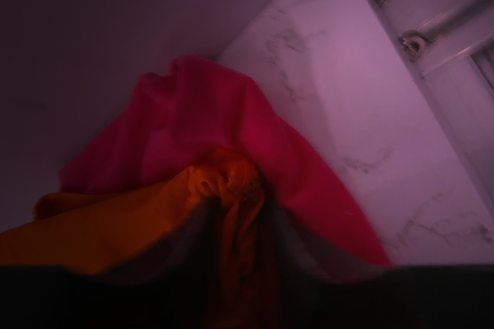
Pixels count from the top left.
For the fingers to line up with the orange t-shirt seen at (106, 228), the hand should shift 6.5 centimetres to the left.
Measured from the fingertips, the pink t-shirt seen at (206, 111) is 5.0 centimetres away.
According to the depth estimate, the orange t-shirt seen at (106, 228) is 15.5 centimetres from the camera.
